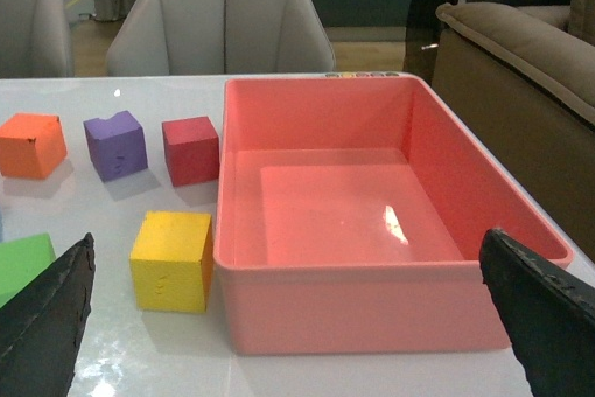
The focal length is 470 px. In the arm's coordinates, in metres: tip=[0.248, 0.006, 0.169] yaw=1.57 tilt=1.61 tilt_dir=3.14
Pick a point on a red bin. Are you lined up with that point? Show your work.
Red bin: at (370, 305)
Where the gripper would land if it went straight down: below the image
Error right in the image ≈ 0.086 m
Error up in the image ≈ 0.162 m
Image right, in the arm's axes = (cos(yaw), sin(yaw)) = (cos(1.57), sin(1.57)) = (0.001, 1.000)
Image up, in the arm's axes = (-sin(yaw), cos(yaw)) = (-1.000, 0.001)
Move = error right × image right + error up × image up = 0.086 × (0.001, 1.000) + 0.162 × (-1.000, 0.001) = (-0.162, 0.086) m
Goal = tip + move = (0.248, 0.006) + (-0.162, 0.086) = (0.086, 0.092) m
Distance to move = √((-0.162)² + 0.086²) = 0.183 m
Lined up (within 0.02 m)? 0.183 ≥ 0.02, so no
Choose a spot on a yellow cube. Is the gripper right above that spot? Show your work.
Yellow cube: at (172, 259)
Where the gripper would land if it went straight down: below the image
Error right in the image ≈ -0.062 m
Error up in the image ≈ 0.211 m
Image right, in the arm's axes = (cos(yaw), sin(yaw)) = (cos(1.57), sin(1.57)) = (0.001, 1.000)
Image up, in the arm's axes = (-sin(yaw), cos(yaw)) = (-1.000, 0.001)
Move = error right × image right + error up × image up = -0.062 × (0.001, 1.000) + 0.211 × (-1.000, 0.001) = (-0.211, -0.062) m
Goal = tip + move = (0.248, 0.006) + (-0.211, -0.062) = (0.037, -0.056) m
Distance to move = √((-0.211)² + (-0.062)²) = 0.220 m
Lined up (within 0.02 m)? 0.220 ≥ 0.02, so no
